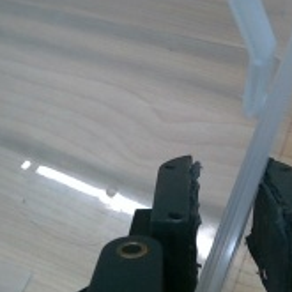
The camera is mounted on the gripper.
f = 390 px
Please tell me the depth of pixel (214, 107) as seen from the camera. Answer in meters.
About 0.211 m.
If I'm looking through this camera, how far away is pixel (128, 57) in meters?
About 0.244 m.
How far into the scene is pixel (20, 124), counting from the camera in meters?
About 0.239 m.
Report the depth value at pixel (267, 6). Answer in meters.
About 0.242 m.
